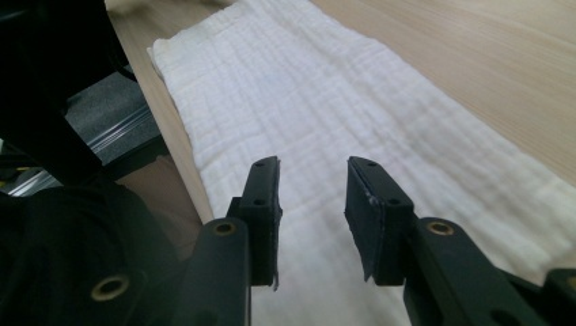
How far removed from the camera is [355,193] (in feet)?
0.296

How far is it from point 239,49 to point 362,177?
0.643 ft

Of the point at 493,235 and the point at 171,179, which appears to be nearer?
the point at 493,235

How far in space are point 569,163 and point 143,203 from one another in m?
0.298

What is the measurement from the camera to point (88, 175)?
1.508ft

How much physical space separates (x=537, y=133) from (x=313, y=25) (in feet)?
0.555

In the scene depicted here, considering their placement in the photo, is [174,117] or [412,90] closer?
[412,90]

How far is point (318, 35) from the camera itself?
0.749 feet

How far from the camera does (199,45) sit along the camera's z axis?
264 millimetres

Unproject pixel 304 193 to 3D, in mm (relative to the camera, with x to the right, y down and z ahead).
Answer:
(9, 17, 160)

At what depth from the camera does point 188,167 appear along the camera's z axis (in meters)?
0.190

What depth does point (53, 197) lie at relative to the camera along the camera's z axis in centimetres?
25.3

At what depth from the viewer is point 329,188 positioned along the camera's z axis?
15.8cm

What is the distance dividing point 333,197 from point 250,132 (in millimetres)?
72

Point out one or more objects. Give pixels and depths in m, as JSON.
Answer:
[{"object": "towel", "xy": [353, 136], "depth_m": 0.171}]

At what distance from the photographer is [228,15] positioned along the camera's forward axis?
0.915ft

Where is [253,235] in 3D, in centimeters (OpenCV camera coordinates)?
(-0.9, 1.8, 7.4)
